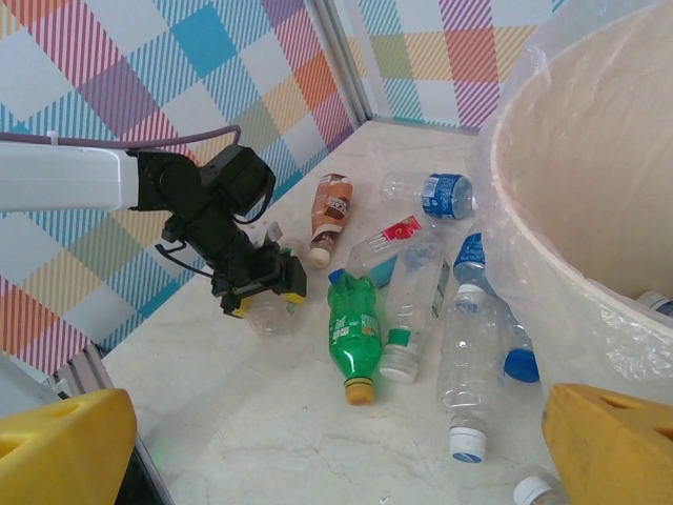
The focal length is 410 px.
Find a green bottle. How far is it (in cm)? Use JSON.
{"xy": [355, 347], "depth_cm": 45.7}
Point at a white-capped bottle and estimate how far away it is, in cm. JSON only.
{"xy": [445, 197], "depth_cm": 56.6}
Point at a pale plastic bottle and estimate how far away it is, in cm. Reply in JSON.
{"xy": [473, 352], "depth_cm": 40.2}
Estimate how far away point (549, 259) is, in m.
0.152
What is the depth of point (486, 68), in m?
0.668
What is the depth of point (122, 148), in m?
0.407
